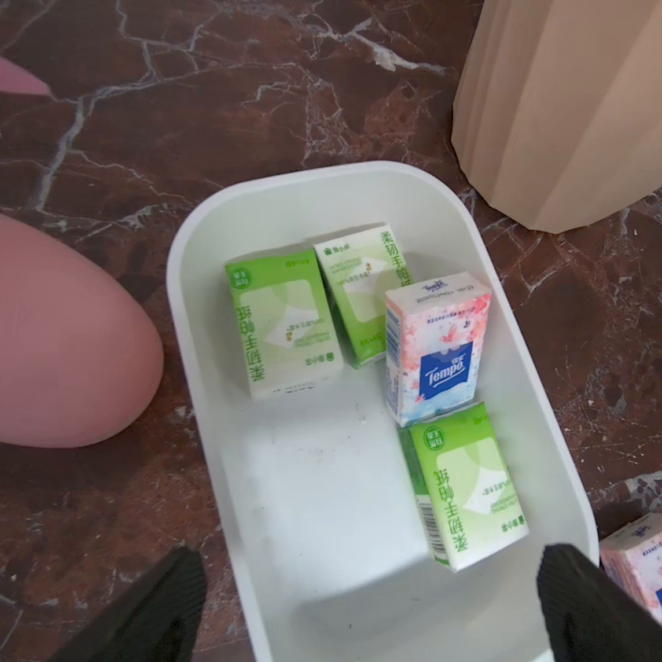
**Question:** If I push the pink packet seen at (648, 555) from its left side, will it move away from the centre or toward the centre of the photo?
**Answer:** Away from the centre.

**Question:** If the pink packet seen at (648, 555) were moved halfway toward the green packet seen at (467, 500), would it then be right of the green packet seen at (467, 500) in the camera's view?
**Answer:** Yes.

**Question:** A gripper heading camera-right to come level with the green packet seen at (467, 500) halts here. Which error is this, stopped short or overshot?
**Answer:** Stopped short.

